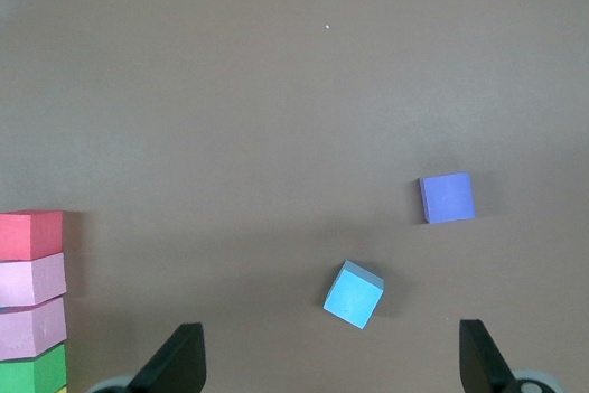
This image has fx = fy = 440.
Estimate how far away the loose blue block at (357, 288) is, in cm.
57.6
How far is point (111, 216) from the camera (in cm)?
63.5
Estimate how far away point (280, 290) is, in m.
0.628
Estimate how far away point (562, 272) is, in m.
0.615
